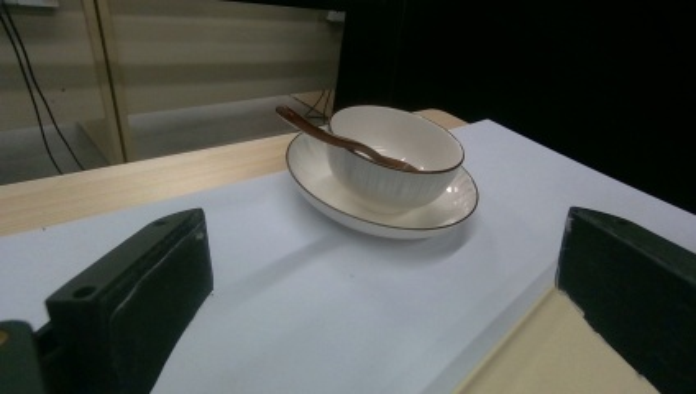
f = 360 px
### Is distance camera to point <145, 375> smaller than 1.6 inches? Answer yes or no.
no

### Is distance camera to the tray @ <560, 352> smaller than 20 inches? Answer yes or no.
yes

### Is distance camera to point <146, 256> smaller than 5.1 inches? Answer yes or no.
yes

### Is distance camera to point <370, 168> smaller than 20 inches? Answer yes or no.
yes

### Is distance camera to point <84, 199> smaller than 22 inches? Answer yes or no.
yes

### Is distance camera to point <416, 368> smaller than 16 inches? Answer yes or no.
yes

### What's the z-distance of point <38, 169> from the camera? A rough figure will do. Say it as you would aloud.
forty-seven inches

